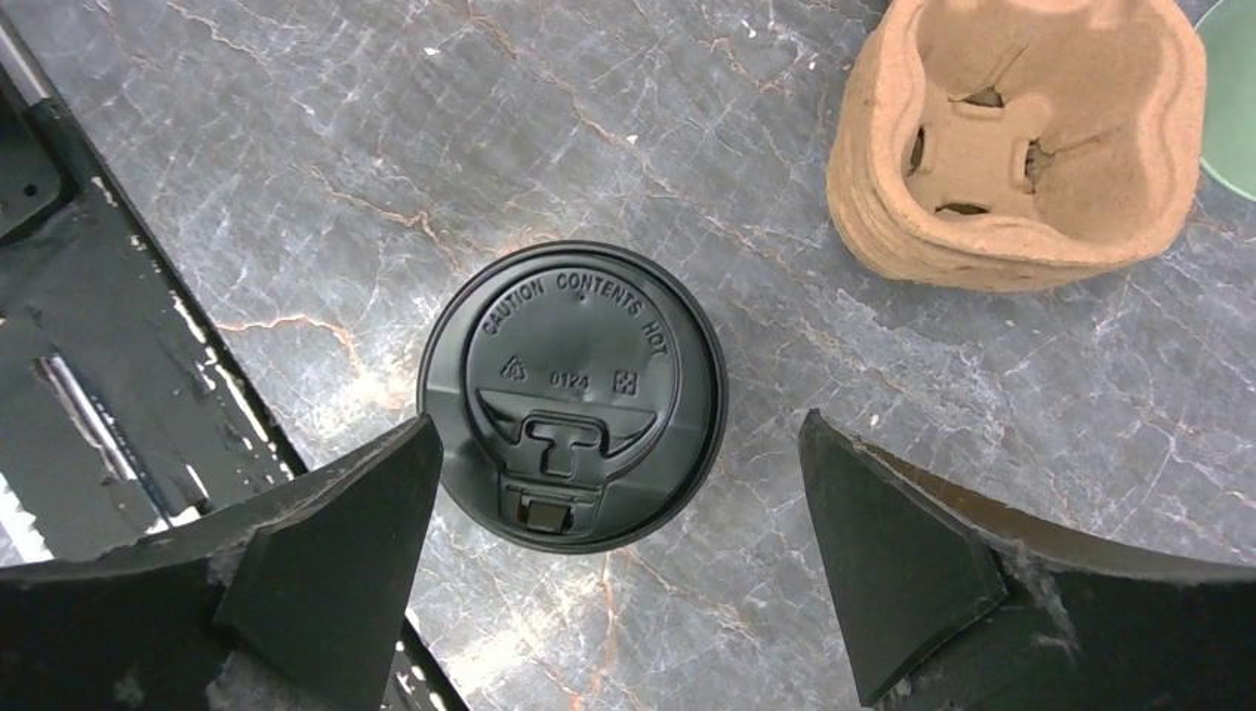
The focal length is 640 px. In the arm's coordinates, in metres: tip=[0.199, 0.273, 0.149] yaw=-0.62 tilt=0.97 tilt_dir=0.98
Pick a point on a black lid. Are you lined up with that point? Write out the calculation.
Black lid: pixel (573, 381)
Going straight down, the gripper lands at: (622, 426)
Offset right in the picture: about -0.014 m
Offset up in the picture: about 0.012 m
Picture right, in the arm's axes = (cos(yaw), sin(yaw)) = (cos(-0.62), sin(-0.62)) = (0.814, -0.581)
Picture up, in the arm's axes = (-sin(yaw), cos(yaw)) = (0.581, 0.814)
Move = offset right * picture right + offset up * picture up = -0.014 * (0.814, -0.581) + 0.012 * (0.581, 0.814) = (-0.004, 0.018) m
New position = tip + move = (0.199, 0.273) + (-0.004, 0.018) = (0.195, 0.291) m
Distance to move = sqrt((-0.004)^2 + 0.018^2) = 0.018 m
Lined up (within 0.02 m)? 0.018 < 0.02, so yes
